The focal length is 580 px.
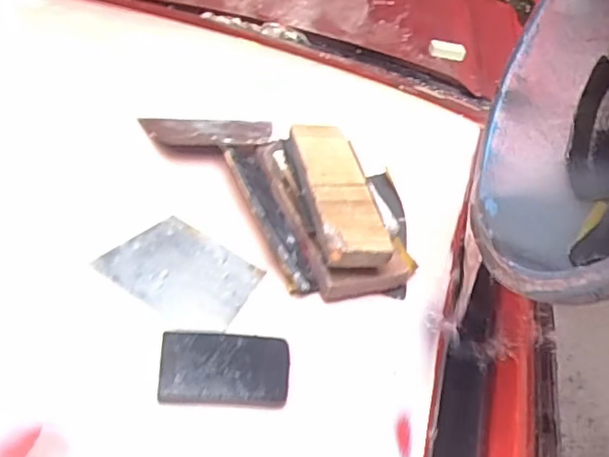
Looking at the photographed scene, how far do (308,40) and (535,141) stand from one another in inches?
59.47

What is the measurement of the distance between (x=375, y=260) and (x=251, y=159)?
185 millimetres

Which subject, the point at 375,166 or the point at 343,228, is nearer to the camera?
the point at 343,228

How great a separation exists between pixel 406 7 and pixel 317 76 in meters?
1.424

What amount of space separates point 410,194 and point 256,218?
1.433 ft

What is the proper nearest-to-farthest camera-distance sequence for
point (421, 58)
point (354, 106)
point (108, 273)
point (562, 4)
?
point (562, 4)
point (108, 273)
point (354, 106)
point (421, 58)

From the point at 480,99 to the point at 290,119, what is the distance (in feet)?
3.235

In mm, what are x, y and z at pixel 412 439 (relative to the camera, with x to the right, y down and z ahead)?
(74, 145, 402)

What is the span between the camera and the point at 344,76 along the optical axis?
864 mm

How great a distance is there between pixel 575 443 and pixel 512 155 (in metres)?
2.304

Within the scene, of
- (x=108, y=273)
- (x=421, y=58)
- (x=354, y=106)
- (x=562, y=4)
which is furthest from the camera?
(x=421, y=58)

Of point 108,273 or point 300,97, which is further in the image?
point 300,97

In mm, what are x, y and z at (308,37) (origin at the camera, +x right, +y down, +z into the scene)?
(14, -599, 1831)

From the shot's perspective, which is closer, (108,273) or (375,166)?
(108,273)

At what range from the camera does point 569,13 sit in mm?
393

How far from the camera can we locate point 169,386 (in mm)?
378

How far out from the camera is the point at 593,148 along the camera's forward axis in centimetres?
40.9

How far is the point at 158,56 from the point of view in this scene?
88.8 cm

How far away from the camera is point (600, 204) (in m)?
0.379

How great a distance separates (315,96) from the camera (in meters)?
0.856

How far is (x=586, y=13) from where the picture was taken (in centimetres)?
39.3

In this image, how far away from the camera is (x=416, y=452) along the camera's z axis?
1.294 ft

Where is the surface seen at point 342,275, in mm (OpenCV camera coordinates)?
(29, 36, 450)
